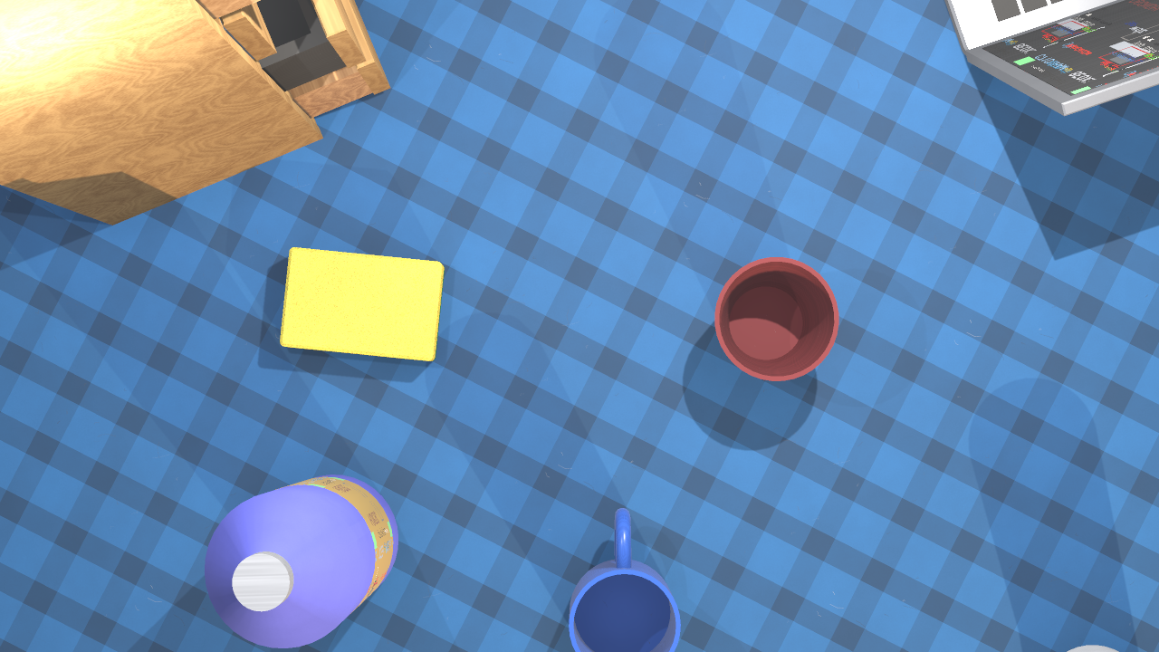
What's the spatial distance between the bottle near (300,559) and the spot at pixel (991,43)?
~0.6 m
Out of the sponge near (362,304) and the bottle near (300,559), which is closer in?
the bottle
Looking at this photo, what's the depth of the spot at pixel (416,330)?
~1.3 m
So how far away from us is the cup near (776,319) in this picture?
~1.4 m
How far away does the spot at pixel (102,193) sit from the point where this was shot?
~1.2 m
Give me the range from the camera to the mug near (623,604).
~1.4 m
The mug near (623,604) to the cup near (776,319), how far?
~0.2 m
